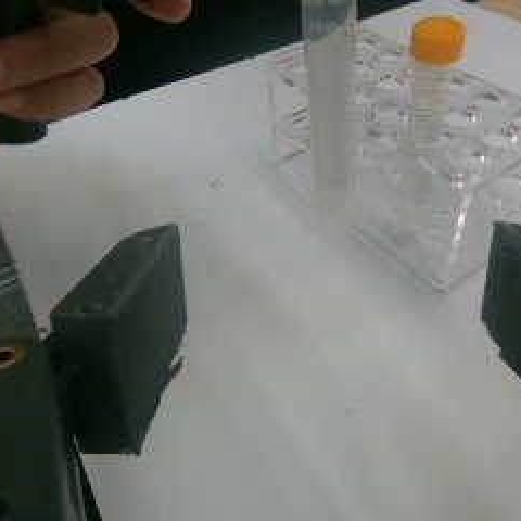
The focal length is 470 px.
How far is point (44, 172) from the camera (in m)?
0.340
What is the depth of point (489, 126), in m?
0.227
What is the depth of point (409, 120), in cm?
21.8
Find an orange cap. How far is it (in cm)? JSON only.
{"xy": [437, 37], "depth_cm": 18.2}
